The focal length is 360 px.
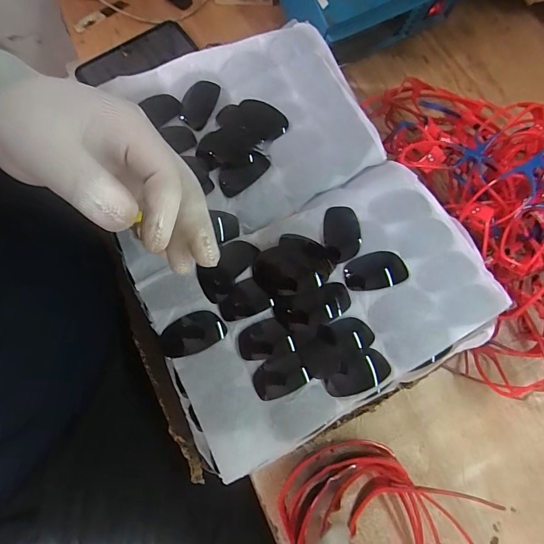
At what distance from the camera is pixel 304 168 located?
0.363 meters

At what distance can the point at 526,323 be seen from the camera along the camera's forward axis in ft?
1.367

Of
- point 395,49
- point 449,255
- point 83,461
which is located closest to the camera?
point 449,255

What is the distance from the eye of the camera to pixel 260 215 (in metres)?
0.354

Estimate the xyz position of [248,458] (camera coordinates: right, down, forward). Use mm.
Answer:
(-19, 146, 285)

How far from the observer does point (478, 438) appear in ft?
1.330

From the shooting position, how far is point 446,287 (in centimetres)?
32.5

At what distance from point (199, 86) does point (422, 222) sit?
0.267 metres

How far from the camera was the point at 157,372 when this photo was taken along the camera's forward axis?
1.212ft

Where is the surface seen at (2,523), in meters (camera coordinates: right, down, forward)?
(-0.240, 0.224, 0.324)

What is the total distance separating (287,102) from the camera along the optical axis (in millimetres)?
372

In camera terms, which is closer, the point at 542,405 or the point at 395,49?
the point at 542,405

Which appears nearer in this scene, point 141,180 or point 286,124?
point 141,180

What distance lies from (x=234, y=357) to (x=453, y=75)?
53.0 centimetres

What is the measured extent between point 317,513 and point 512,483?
212 mm

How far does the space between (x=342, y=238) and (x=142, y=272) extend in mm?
192

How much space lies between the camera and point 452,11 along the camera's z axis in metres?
0.559

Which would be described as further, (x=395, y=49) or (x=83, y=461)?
(x=395, y=49)

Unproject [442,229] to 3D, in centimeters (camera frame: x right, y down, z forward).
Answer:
(15.8, -3.9, 33.7)

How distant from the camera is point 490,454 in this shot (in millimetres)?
400

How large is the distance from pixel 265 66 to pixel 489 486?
50.5 centimetres

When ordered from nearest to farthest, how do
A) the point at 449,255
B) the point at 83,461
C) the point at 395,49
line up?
the point at 449,255 < the point at 83,461 < the point at 395,49

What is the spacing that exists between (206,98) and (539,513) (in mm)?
561
